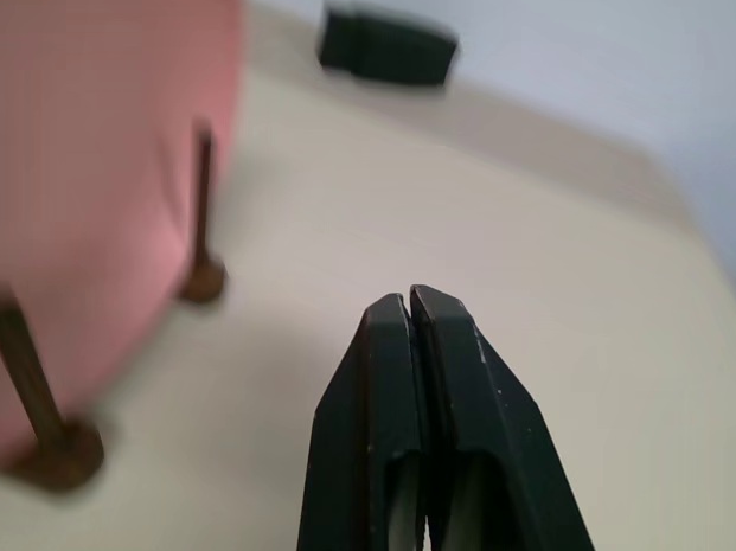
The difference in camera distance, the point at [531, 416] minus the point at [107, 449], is -0.092 metres.
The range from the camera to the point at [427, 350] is 0.074 metres.
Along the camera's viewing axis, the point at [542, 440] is 0.062 metres out.
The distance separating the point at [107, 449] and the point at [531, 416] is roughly 0.150 metres.
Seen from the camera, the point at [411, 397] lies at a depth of 0.064 metres.
